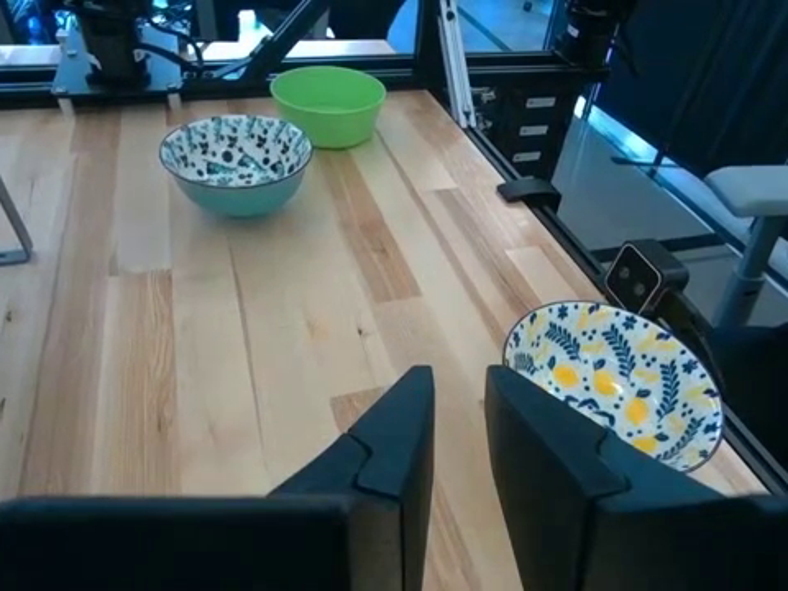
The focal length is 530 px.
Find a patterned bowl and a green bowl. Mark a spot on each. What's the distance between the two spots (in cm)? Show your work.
Patterned bowl: at (598, 355), depth ≈ 34.2 cm
Green bowl: at (329, 97), depth ≈ 60.4 cm
Difference across the image ≈ 34.3 cm
Depth difference = 60.4 - 34.2 = 26.2 cm
Total distance = √(difference across the image² + depth difference²) = √(34.3² + 26.2²) = 43.2 cm
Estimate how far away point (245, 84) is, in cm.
61.7
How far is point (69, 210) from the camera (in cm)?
43.9
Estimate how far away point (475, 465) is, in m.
0.305
